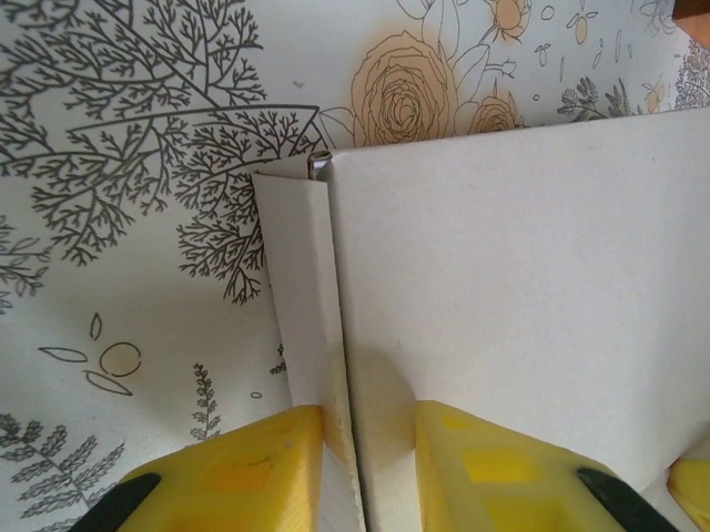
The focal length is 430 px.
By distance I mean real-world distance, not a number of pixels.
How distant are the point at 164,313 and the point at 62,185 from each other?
3.0 cm

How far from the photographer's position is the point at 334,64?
3.93 inches

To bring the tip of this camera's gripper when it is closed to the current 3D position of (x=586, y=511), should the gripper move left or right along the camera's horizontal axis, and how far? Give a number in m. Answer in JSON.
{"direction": "right", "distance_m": 0.027}

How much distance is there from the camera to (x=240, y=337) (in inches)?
3.94

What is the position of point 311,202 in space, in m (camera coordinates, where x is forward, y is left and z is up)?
(0.074, 0.008, 0.011)

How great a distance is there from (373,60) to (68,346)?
0.091 meters

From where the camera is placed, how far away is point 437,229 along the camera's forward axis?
0.293 feet

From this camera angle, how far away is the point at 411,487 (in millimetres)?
98

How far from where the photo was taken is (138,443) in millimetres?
90

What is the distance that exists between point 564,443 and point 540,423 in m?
0.018

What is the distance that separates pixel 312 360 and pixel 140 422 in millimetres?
38

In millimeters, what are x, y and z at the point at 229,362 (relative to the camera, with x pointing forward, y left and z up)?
(100, 30, -22)

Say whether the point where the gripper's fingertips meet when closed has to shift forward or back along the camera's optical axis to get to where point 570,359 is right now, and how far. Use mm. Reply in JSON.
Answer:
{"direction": "forward", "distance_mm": 33}

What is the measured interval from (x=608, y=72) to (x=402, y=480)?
188 millimetres

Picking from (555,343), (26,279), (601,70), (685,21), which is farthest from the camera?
(685,21)

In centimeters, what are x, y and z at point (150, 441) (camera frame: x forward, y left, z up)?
(9.2, 4.5, -3.8)

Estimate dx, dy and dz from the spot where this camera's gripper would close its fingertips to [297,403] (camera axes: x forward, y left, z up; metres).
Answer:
(0.014, 0.017, 0.000)

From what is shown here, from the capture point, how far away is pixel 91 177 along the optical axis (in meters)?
0.074

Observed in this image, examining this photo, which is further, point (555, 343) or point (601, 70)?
point (601, 70)

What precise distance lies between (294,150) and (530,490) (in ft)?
0.260

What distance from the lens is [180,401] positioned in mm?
94

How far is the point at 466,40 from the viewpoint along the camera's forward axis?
0.125m

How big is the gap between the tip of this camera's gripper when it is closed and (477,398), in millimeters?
30

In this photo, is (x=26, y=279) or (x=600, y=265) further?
(x=600, y=265)

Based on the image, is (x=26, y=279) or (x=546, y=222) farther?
(x=546, y=222)

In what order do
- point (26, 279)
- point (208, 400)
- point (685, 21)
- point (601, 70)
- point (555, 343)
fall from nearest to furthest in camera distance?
1. point (26, 279)
2. point (208, 400)
3. point (555, 343)
4. point (601, 70)
5. point (685, 21)

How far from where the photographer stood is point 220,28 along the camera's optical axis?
0.270 ft
